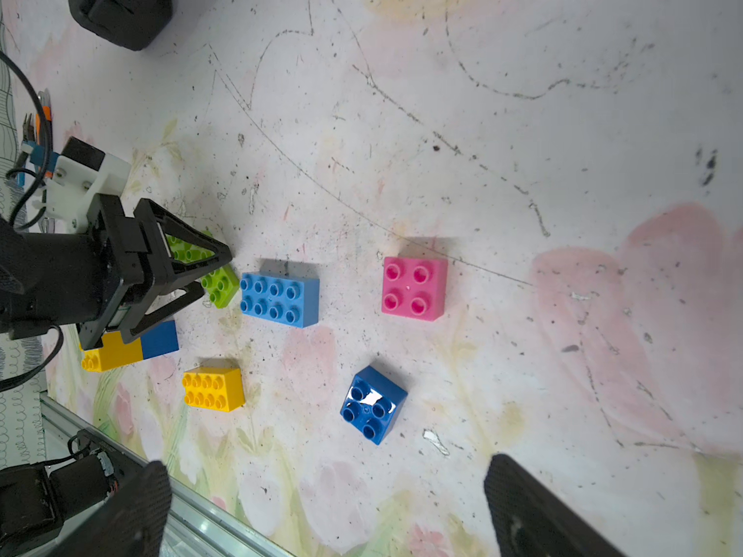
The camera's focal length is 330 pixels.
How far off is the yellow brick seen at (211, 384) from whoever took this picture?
12.0 in
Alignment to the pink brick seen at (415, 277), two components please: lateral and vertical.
right by 1.9 in, then up by 0.5 in
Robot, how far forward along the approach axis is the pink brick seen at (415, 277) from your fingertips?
4.1 in
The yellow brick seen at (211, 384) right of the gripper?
no
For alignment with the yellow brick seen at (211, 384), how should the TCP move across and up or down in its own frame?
left by 4.1 in, then down by 4.8 in
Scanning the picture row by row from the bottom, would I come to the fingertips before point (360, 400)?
yes
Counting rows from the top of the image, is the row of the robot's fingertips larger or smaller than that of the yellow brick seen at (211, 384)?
larger
